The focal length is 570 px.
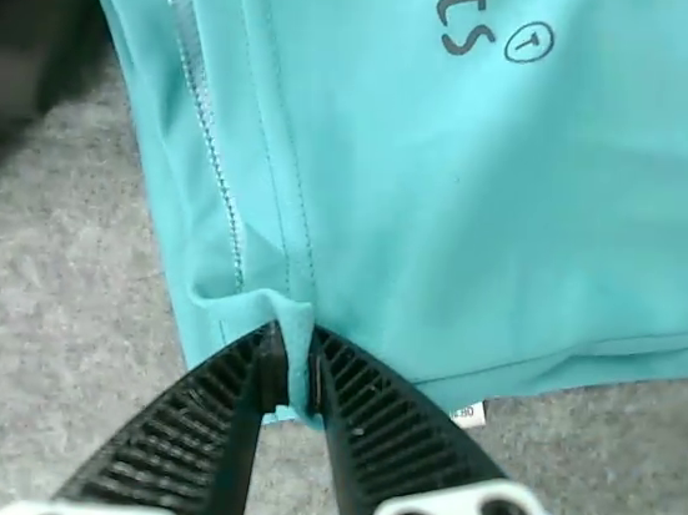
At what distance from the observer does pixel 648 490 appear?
0.539 feet

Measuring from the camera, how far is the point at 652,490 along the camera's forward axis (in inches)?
6.47

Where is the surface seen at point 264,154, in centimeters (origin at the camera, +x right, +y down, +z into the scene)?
(-2.0, -2.6, 14.2)

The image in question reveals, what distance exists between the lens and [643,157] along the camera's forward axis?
0.469ft

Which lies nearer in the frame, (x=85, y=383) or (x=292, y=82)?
(x=292, y=82)

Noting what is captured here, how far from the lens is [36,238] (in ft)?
0.52

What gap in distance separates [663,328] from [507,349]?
38mm

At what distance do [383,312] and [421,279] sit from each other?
13 mm

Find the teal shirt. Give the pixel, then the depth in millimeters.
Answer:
(460, 201), 142 millimeters

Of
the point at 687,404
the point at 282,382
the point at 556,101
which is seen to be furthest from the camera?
the point at 687,404

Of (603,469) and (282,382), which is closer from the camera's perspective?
(282,382)

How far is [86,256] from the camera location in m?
0.16

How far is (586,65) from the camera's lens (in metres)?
0.14

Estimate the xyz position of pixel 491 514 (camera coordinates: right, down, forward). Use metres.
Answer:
(0.019, 0.034, 0.077)

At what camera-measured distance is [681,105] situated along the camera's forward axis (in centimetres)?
14.2

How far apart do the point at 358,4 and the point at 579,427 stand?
0.13m

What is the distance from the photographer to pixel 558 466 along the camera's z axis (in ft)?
0.54
